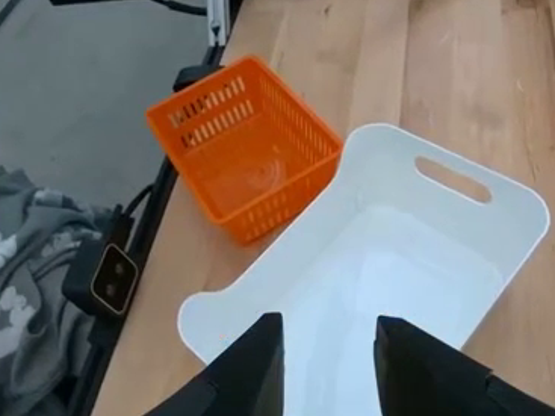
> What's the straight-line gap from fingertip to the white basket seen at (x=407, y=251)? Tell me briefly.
The white basket seen at (x=407, y=251) sits 26.9 centimetres from the gripper's fingertips.
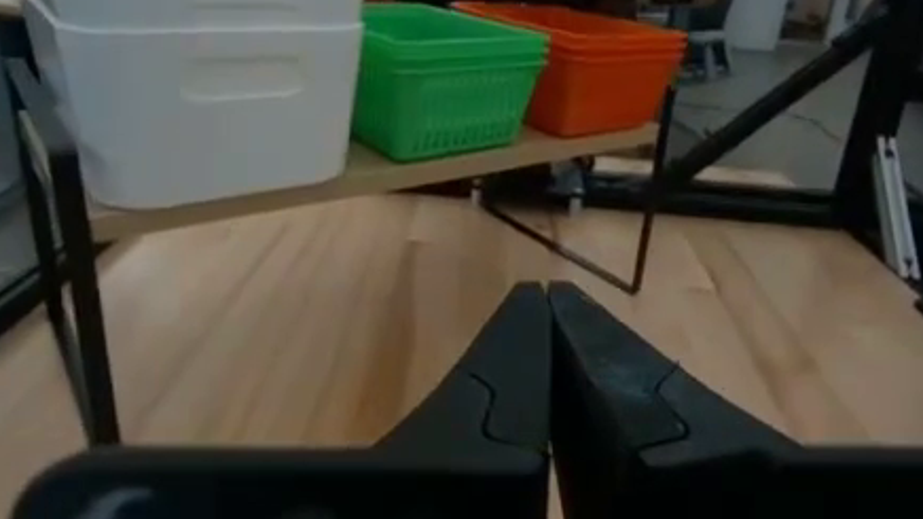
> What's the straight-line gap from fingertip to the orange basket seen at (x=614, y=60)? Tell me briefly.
The orange basket seen at (x=614, y=60) sits 37.4 centimetres from the gripper's fingertips.
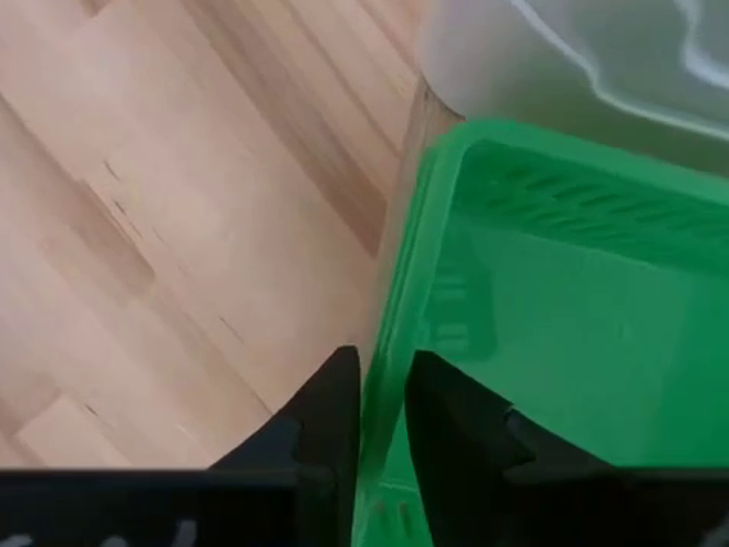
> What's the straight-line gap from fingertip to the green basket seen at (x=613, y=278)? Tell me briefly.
The green basket seen at (x=613, y=278) sits 8.9 centimetres from the gripper's fingertips.
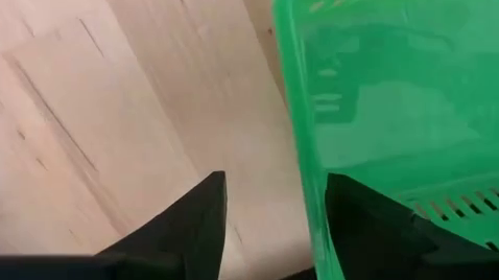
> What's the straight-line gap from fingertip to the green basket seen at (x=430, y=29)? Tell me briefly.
The green basket seen at (x=430, y=29) sits 8.3 centimetres from the gripper's fingertips.
